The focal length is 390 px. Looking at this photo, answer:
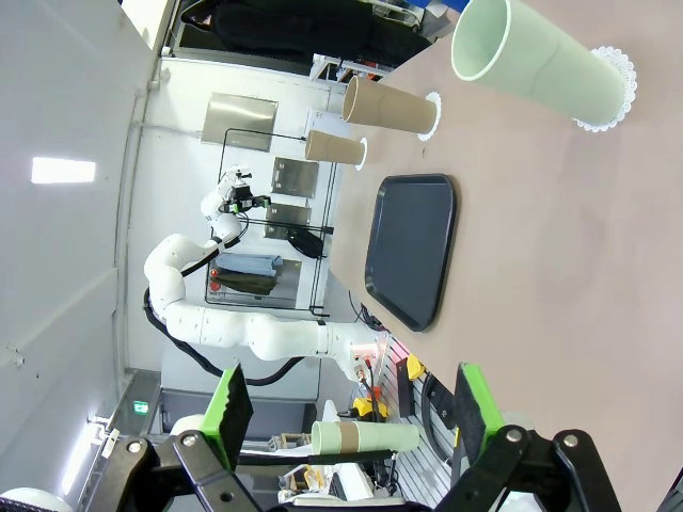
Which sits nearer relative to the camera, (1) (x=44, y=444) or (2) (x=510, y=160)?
(2) (x=510, y=160)

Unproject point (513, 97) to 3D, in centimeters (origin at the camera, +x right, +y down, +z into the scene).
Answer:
(22.4, -22.1, 44.5)

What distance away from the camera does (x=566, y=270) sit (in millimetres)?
352

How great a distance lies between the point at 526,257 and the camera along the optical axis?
16.31 inches

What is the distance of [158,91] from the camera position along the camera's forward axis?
3.679 meters

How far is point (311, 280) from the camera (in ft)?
14.385

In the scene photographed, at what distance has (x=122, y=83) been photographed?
283.4 cm

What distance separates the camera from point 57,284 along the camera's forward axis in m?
2.354

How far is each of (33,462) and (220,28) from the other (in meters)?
3.365

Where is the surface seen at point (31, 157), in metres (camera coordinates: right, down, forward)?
(-1.854, -0.646, 1.726)

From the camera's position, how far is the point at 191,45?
3742mm

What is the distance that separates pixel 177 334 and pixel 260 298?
10.696ft

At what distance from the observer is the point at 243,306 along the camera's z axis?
425.3 centimetres

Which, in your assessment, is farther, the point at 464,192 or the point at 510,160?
the point at 464,192

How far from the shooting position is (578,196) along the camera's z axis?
0.341 m

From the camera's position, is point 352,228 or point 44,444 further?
point 44,444

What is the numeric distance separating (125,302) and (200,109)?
2315 mm

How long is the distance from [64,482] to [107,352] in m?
1.660

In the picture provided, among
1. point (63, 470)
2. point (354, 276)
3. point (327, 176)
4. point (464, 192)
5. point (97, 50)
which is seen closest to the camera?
point (464, 192)

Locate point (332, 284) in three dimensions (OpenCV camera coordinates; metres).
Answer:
(-0.112, 0.202, 4.226)

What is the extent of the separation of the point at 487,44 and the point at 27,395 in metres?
2.981

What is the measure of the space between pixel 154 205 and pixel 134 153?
619mm

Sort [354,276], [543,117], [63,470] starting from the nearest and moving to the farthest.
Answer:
[543,117] < [354,276] < [63,470]
